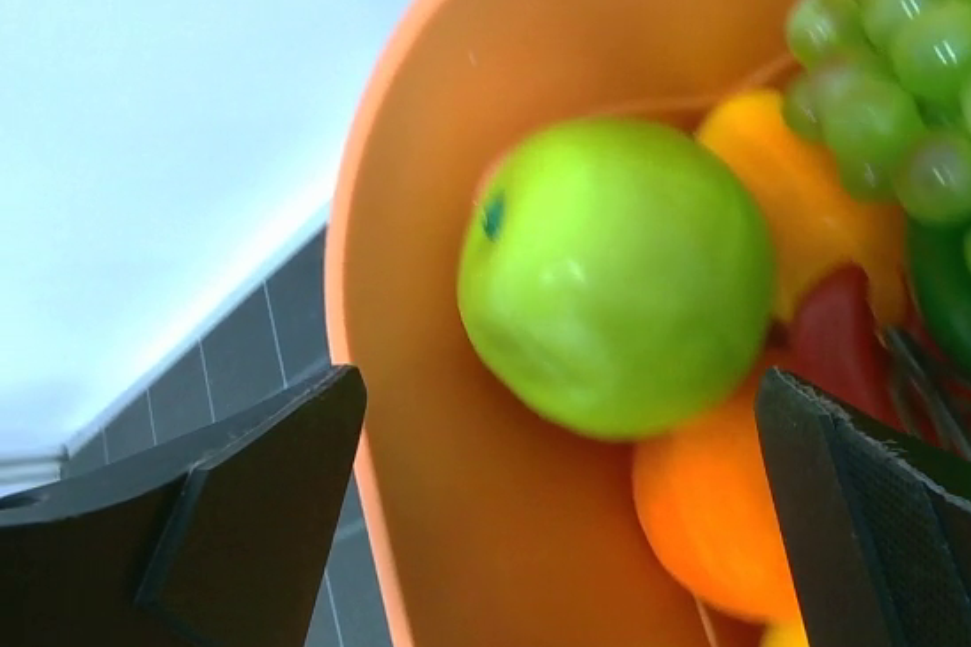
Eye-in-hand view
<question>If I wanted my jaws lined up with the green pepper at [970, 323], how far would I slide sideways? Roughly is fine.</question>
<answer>9 centimetres right.</answer>
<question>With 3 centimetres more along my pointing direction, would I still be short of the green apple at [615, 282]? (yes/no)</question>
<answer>No.</answer>
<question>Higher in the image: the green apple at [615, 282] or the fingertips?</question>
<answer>The green apple at [615, 282].</answer>
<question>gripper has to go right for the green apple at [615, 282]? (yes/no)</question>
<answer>Yes.</answer>
